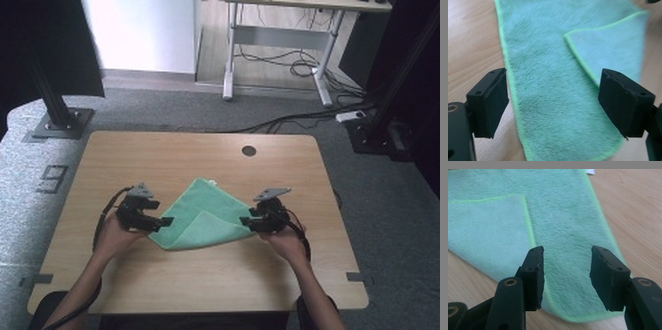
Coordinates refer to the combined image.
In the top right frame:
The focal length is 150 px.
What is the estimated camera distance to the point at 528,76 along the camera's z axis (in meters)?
0.167

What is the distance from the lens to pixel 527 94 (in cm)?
15.6

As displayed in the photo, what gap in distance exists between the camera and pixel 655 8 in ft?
0.998

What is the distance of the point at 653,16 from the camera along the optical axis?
0.289m

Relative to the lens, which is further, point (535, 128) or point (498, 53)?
point (498, 53)

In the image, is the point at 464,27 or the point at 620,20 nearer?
the point at 464,27

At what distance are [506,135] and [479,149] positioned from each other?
0.025 m

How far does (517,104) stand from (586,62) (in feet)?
0.336

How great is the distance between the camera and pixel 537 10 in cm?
22.6

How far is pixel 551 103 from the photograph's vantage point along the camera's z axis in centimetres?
15.8

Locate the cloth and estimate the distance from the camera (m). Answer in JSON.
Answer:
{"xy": [553, 87], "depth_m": 0.167}

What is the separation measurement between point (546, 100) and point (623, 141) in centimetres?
9.1

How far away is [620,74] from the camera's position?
0.326ft

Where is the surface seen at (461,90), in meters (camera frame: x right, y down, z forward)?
(-0.096, 0.011, 0.142)

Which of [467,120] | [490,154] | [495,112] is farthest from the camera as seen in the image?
[490,154]

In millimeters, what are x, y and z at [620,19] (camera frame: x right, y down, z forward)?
(115, -107, 262)

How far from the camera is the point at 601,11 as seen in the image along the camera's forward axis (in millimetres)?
260

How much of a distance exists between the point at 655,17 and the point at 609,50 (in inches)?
5.95
